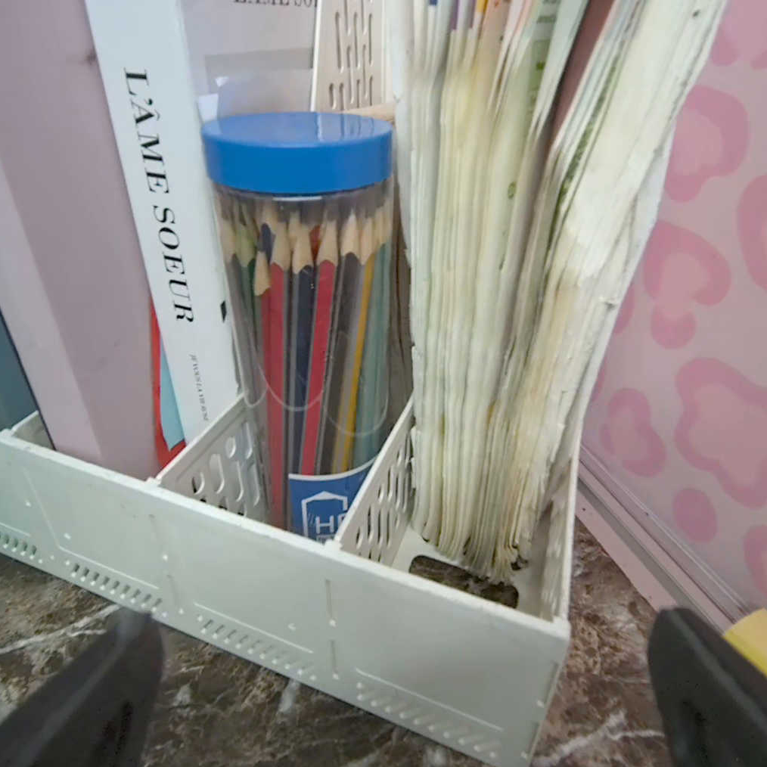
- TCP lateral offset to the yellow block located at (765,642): right by 19 cm
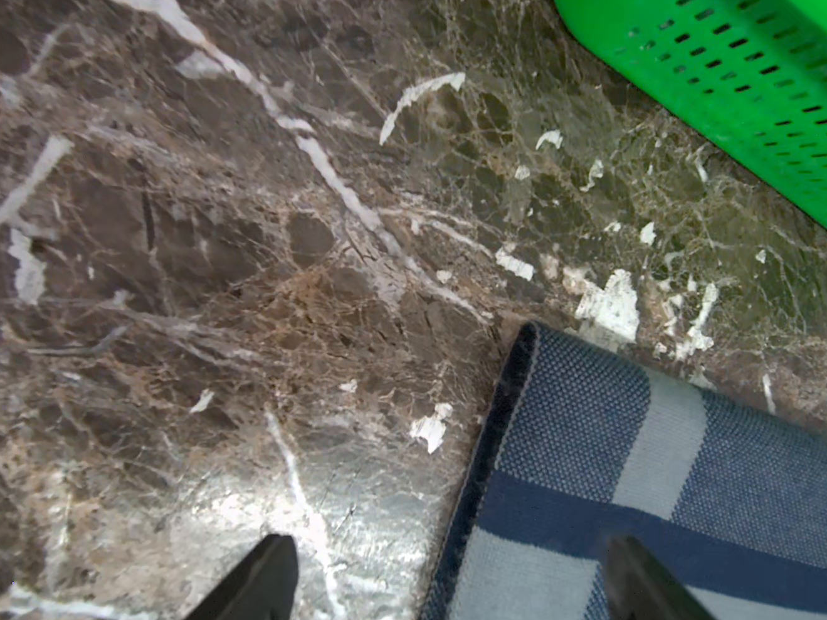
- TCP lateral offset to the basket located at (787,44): right by 9 cm
